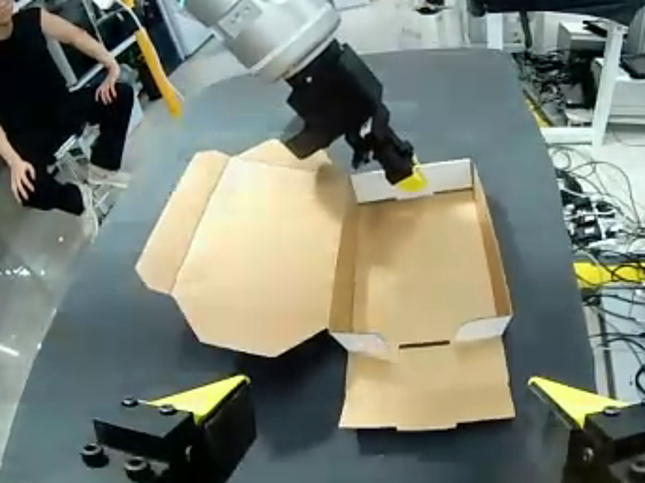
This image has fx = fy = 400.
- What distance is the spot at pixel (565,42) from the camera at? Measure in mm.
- Depth: 1696 mm.
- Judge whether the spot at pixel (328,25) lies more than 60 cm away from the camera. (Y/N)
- N
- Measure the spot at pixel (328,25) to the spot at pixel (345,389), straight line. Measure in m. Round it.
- Roughly 0.31 m.
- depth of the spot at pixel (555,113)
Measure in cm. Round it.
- Looks like 160 cm.
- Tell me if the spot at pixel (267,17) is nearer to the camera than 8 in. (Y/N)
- N
